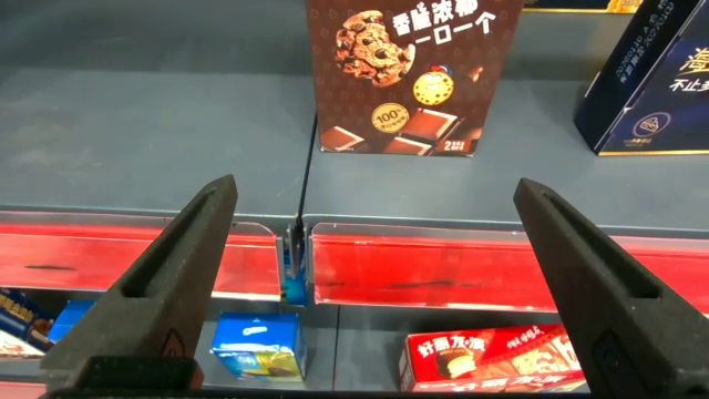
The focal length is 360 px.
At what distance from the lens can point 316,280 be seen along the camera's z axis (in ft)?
0.65

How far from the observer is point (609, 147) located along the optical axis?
210 mm

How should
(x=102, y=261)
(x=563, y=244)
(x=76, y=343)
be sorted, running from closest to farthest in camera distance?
(x=76, y=343) → (x=563, y=244) → (x=102, y=261)

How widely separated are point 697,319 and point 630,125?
0.17 metres

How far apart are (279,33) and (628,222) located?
0.28 m

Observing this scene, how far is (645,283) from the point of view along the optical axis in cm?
8.0

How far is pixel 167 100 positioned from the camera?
25.2 centimetres

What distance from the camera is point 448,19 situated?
0.16 meters

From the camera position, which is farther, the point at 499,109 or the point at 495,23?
the point at 499,109

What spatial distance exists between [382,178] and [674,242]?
5.97 inches

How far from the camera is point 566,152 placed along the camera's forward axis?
8.55 inches

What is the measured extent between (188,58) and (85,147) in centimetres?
10.5

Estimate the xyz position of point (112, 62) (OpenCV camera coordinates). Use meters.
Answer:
(-0.187, -0.107, 0.281)

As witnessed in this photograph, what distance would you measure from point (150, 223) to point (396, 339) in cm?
43.4

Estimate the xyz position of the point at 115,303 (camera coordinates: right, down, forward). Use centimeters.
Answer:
(-4.6, 2.0, 7.0)

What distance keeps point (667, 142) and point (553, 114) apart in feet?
0.20

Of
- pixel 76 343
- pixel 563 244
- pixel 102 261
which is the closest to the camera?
pixel 76 343

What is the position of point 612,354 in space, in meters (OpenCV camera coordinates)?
(0.056, 0.033, 0.077)

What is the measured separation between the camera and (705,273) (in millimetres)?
192

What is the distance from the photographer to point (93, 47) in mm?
295

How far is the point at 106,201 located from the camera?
19.8 cm

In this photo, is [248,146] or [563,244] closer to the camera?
[563,244]

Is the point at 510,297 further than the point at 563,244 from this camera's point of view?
Yes
